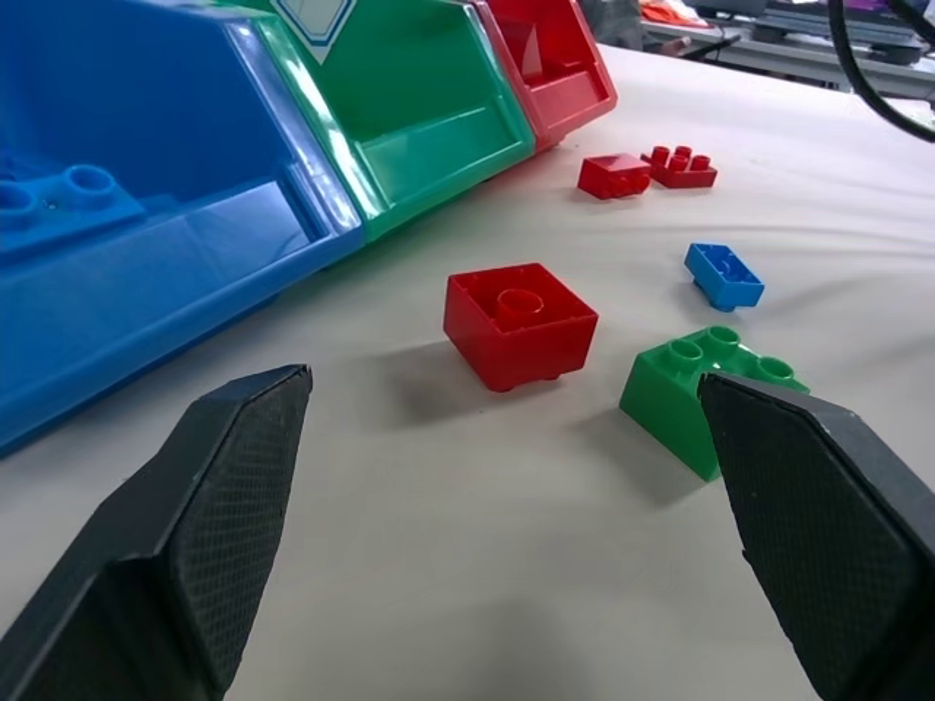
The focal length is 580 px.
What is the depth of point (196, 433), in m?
0.071
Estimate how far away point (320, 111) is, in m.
0.169
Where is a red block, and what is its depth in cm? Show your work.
Position in the image: (517, 324)
Endpoints: (450, 337), (596, 315)
Apparent size = √((596 − 450)² + (337 − 315)²) = 148 px
Physical size ≈ 4.3 cm
Distance = focal length × physical size / apparent size = 580 × 4.3 / 148 = 16.9 cm
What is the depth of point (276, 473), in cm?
8.4
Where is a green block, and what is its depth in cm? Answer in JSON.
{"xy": [661, 393], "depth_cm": 15.3}
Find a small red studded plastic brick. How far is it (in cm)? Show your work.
Position in the image: (608, 175)
Endpoints: (578, 180), (649, 172)
Apparent size = √((649 − 578)² + (180 − 172)²) = 71 px
Physical size ≈ 3.8 cm
Distance = focal length × physical size / apparent size = 580 × 3.8 / 71 = 31.0 cm
